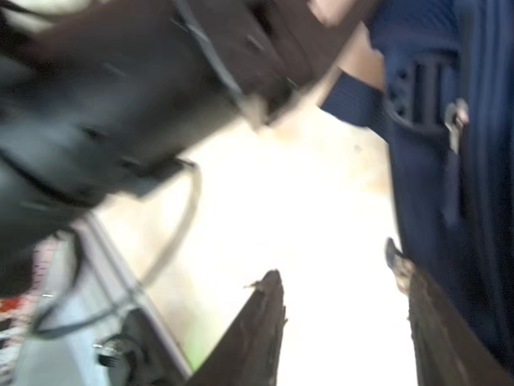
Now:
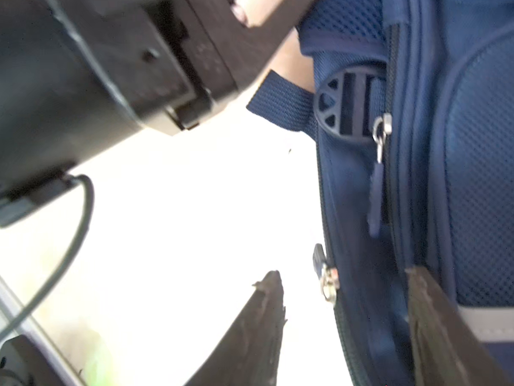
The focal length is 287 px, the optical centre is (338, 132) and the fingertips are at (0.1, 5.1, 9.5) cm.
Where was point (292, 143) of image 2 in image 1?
[361, 140]
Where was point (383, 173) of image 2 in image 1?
[459, 163]
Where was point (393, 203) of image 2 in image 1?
[471, 194]
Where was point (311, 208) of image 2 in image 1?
[380, 203]
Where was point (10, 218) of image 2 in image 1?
[140, 191]
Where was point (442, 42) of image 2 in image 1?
out of view
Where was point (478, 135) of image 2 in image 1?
out of view
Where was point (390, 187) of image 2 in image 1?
[468, 177]
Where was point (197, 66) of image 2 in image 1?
[285, 56]
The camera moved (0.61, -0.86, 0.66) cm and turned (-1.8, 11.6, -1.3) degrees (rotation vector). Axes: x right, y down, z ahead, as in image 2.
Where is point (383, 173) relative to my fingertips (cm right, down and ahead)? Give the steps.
In image 1: (459, 163)
Lens distortion: small, but non-square pixels can throw off triangulation
Depth by eye: about 12.9 cm
Right of the camera = (x - centre x) * depth / focal length = (383 - 338) * 12.9 / 287 = 2.0 cm
Down from the camera = (y - centre y) * depth / focal length = (173 - 132) * 12.9 / 287 = 1.8 cm
From the fingertips = (right, down, depth) - fingertips = (2.0, 1.8, 12.9) - (0.1, 5.1, 9.5) = (1.9, -3.3, 3.4) cm
Would closing now pinch that exact spot? no
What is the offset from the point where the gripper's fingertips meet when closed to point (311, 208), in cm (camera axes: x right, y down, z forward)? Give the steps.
In image 1: (380, 203)
Lens distortion: small
Corrected for the turn = (380, 203) rotated by (1.8, -11.6, 1.3) degrees = (320, 193)
Parallax in y = 193 - 208 = -15 px
Pixels from centre = 193 - 132 = 61 px
Depth = (focal length * move down - pixels from centre * move ahead) / parallax = (287 * (-0.86) - 61 * 0.66) / (-15) = (-246.82 - 40.26) / (-15) = -287.08 / (-15) = 19.1 cm
Right of the camera: about -1.8 cm
Down from the camera: about 4.7 cm
From the fingertips = (right, down, depth) - fingertips = (-1.8, 4.7, 19.1) - (0.1, 5.1, 9.5) = (-1.9, -0.4, 9.6) cm
Would closing now pinch that exact spot? no
